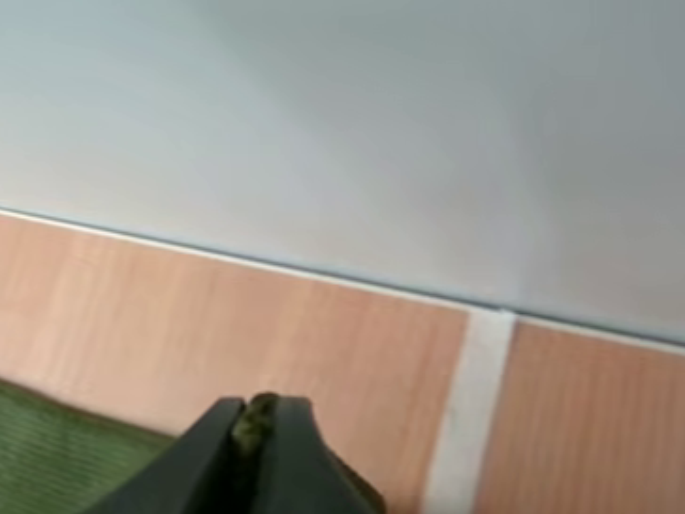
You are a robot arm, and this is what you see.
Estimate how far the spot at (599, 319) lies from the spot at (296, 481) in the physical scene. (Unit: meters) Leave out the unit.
0.120
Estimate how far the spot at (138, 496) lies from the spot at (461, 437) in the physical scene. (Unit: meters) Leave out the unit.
0.121
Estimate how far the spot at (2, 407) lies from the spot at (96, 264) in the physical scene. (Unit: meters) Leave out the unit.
0.053
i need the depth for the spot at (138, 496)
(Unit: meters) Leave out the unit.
0.080
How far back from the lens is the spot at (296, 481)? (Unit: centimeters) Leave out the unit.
8.5
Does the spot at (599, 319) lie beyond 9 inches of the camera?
no
